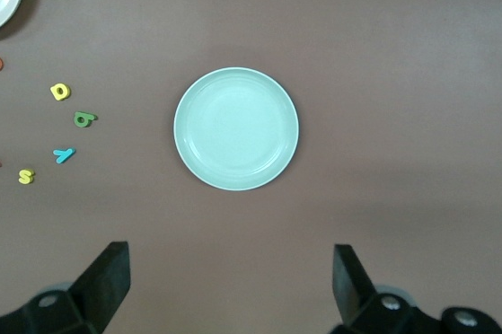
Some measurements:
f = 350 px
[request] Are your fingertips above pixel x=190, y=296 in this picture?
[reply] yes
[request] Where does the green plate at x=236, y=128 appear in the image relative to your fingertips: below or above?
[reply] above
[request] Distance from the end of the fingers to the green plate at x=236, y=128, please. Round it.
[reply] about 42 centimetres
